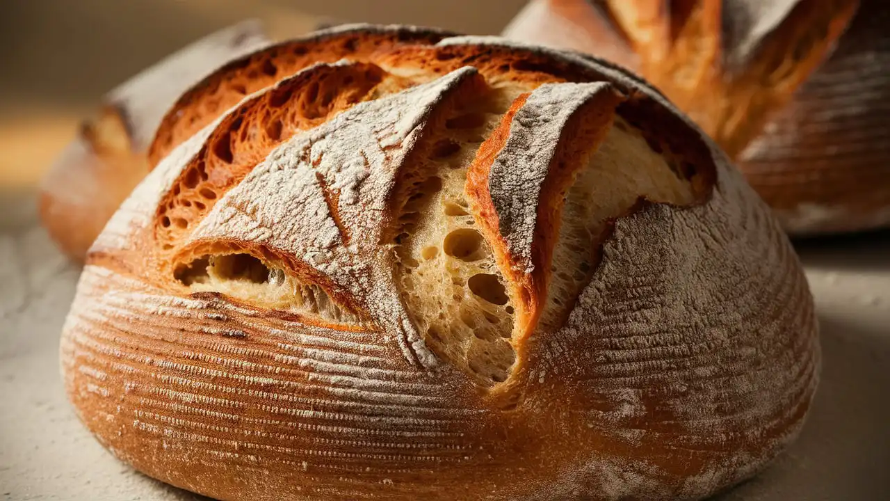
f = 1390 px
(1) In the actual world, pixel (x=827, y=120) is how far from the air hole in crumb at (x=240, y=268), in m?
Solution: 0.255
(2) What's the depth to pixel (x=672, y=399), in m?
Solution: 0.356
(3) How much distance separates the camera from the air hole in crumb at (x=240, y=268), in m?
Solution: 0.379
(4) The scored bread slash at (x=536, y=186) closer than 0.8 m to the lens? Write 1 for yes and 0 for no.
Solution: 1
